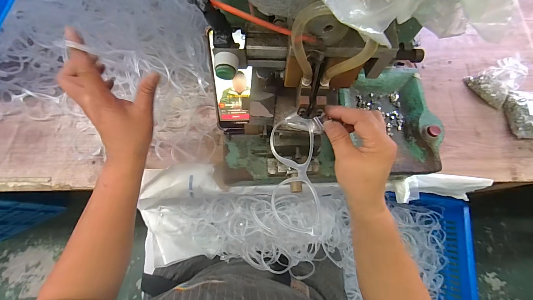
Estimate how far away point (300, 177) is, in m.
0.28
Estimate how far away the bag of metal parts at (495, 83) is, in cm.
49.8
